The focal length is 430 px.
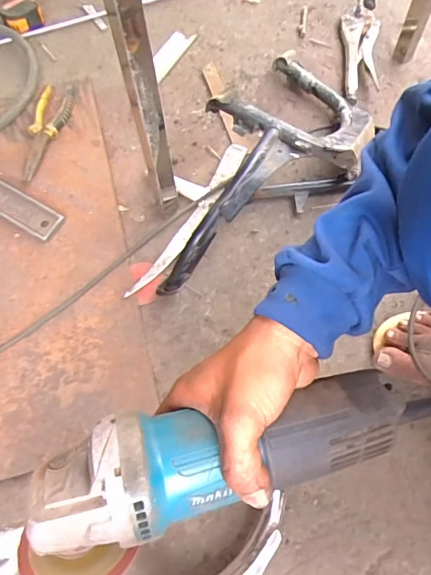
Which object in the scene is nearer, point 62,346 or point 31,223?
point 62,346

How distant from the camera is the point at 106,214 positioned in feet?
2.03

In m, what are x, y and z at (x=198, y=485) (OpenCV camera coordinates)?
(-0.010, 0.116, 0.256)

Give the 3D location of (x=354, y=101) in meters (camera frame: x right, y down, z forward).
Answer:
(0.213, -0.284, 0.661)

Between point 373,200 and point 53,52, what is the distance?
0.69 m

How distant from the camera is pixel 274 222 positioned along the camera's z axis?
61.1cm

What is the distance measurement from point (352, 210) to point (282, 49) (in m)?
0.58

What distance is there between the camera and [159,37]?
2.430ft

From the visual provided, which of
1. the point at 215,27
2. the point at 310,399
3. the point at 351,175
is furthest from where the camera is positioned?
the point at 215,27

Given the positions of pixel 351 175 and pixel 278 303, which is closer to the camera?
pixel 278 303

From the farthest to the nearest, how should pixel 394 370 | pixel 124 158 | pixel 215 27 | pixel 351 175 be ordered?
pixel 215 27
pixel 124 158
pixel 351 175
pixel 394 370

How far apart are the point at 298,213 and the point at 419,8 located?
41.6 cm

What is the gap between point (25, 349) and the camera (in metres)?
0.54

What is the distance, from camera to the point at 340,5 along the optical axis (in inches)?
30.24

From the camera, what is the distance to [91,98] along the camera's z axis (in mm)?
697

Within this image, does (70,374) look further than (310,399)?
Yes

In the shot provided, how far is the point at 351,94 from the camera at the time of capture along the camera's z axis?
67.2 centimetres

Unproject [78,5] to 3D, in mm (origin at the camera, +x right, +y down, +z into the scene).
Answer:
(-247, -508, 780)

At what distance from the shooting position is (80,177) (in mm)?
638

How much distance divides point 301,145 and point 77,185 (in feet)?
1.06

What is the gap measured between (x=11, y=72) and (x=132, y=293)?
1.496 ft

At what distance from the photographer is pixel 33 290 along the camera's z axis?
57.6 centimetres

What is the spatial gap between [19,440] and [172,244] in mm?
305
